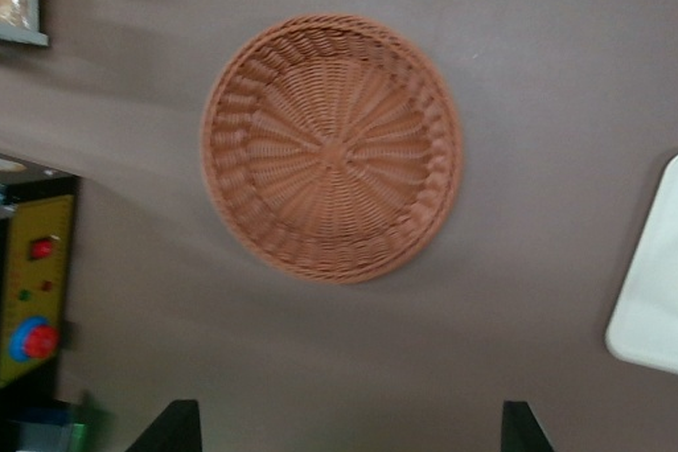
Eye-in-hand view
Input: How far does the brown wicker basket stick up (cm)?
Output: It's 5.4 cm tall.
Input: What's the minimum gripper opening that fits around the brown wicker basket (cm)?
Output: Close to 29.1 cm.
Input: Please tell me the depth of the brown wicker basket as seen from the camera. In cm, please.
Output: Somewhere near 61.1 cm.
